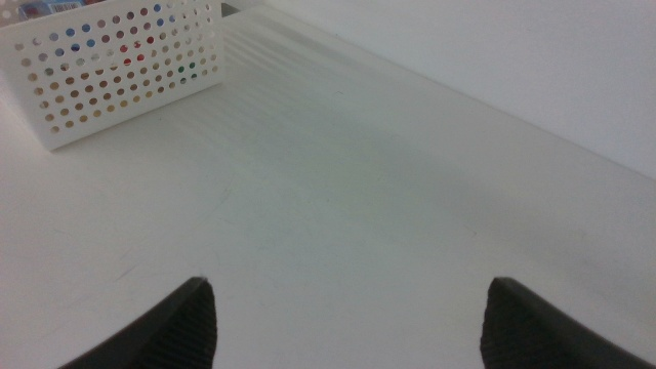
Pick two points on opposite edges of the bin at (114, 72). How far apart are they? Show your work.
Physical span ≈ 24.5 cm
Edges: (14, 92), (220, 32)
Span in pixels = √((220 − 14)² + (92 − 32)²) = 215 px
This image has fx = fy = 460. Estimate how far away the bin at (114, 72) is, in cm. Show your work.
Distance = focal length × physical span / span in pixels = 460 × 24.5 / 215 = 52.4 cm
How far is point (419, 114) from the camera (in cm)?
60.3
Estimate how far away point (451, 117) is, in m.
0.599
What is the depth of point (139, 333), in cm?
8.7
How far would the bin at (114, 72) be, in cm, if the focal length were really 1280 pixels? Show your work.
Distance = focal length × physical span / span in pixels = 1280 × 24.5 / 215 = 145.9 cm
